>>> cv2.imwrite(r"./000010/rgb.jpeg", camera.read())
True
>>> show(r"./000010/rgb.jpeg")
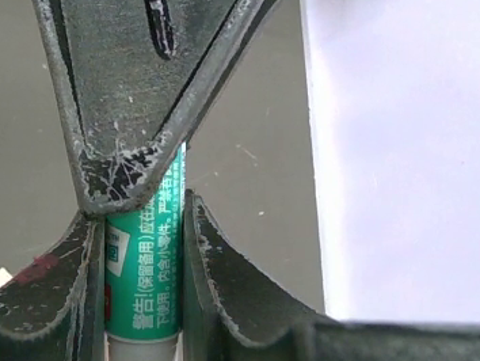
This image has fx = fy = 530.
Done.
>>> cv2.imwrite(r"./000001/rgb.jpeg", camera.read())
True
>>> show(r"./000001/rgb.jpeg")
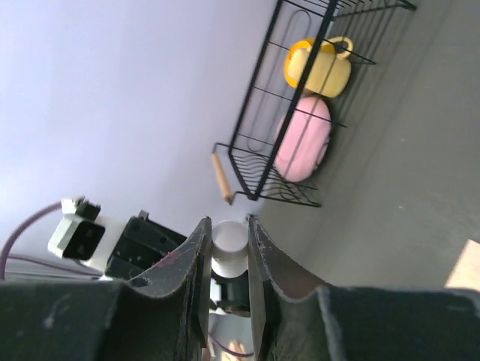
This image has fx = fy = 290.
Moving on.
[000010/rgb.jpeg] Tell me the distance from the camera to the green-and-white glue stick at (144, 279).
about 12.3 centimeters
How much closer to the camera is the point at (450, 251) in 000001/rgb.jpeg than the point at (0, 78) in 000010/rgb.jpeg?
9.3 centimeters
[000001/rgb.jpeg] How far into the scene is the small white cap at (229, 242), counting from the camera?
about 13.3 centimeters
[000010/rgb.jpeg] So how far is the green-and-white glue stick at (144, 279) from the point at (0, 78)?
about 40.2 centimeters
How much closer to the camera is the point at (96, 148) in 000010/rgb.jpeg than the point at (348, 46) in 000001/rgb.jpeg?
50.2 centimeters
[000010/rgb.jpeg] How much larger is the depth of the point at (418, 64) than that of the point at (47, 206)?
about 24.0 centimeters
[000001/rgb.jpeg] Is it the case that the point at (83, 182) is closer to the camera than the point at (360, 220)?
no
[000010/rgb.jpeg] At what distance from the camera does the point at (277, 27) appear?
about 76.0 centimeters
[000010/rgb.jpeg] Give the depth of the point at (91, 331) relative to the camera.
about 9.8 centimeters
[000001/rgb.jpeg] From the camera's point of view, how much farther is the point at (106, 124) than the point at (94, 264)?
about 41.2 centimeters
